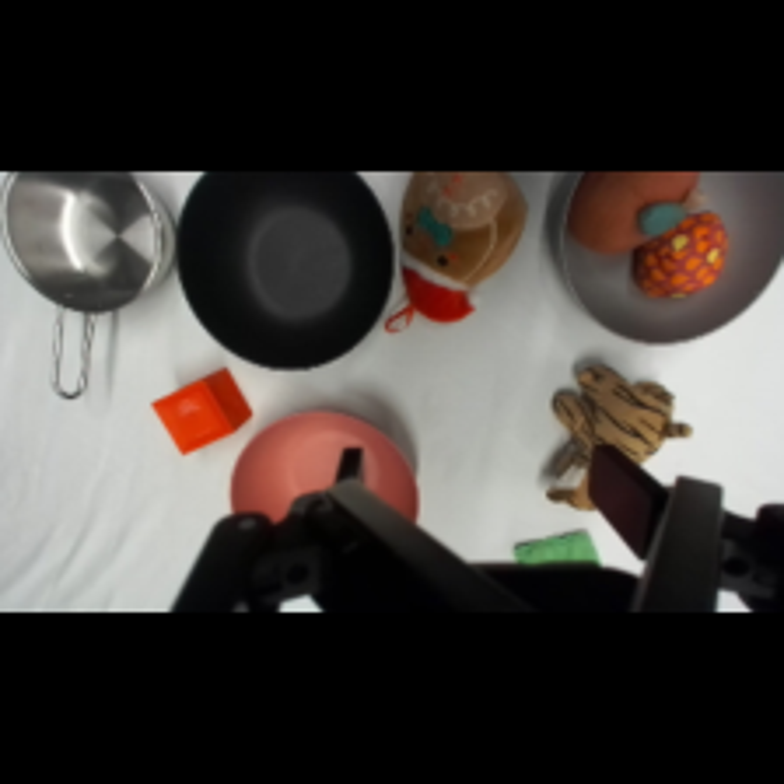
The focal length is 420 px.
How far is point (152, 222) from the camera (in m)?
0.387
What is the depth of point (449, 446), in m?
0.439
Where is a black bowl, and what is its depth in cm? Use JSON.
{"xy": [285, 264], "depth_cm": 39.6}
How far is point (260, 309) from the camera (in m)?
0.403
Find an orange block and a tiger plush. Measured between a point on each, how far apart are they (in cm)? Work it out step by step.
Orange block: at (201, 407), depth: about 38.3 cm
Tiger plush: at (617, 421), depth: about 36.2 cm
Difference in the image plane: about 36.6 cm
Depth difference = 38.3 - 36.2 = 2.1 cm
Straight-line distance = sqrt(difference in the image plane^2 + depth difference^2) = sqrt(36.6^2 + 2.1^2) = 36.7 cm
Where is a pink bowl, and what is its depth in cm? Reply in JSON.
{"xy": [323, 470], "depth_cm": 44.3}
